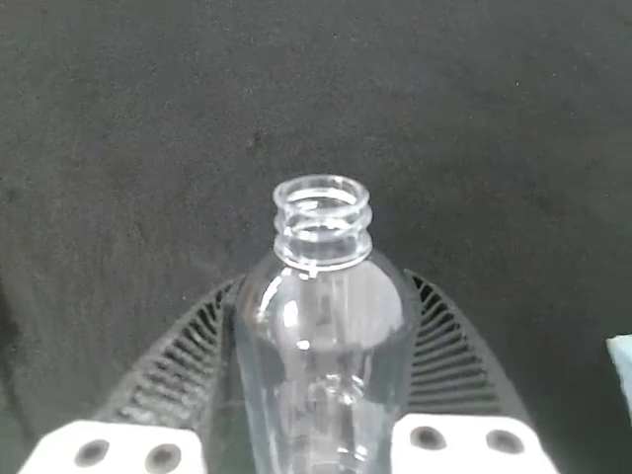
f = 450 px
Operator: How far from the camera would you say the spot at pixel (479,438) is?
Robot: approx. 7.9 centimeters
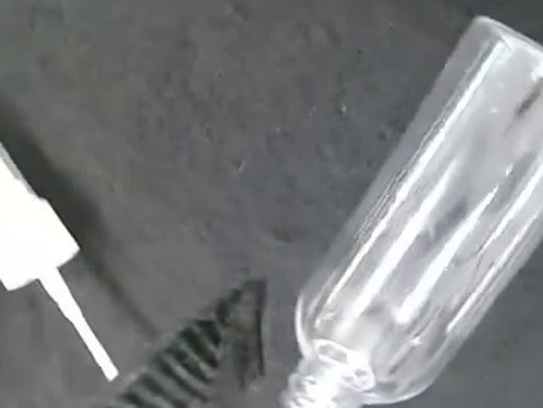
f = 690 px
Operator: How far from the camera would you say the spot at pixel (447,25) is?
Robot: approx. 17.6 centimeters
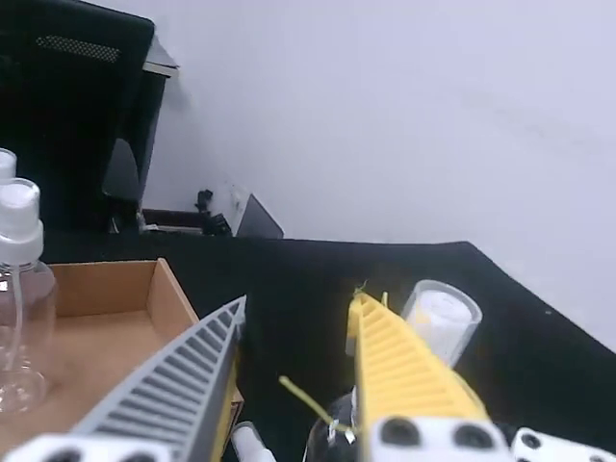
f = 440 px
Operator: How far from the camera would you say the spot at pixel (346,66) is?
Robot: approx. 100.5 centimeters
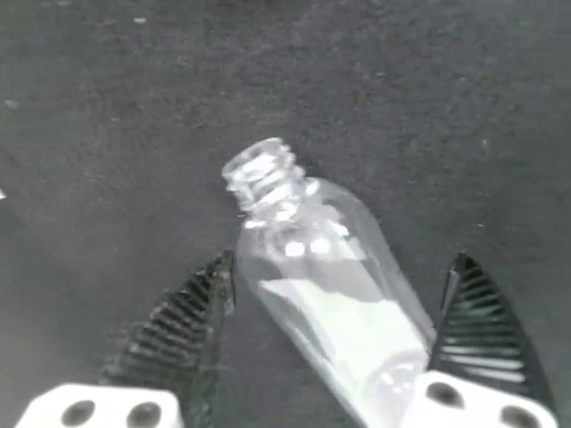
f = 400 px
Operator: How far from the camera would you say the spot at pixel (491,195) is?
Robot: approx. 13.7 centimeters
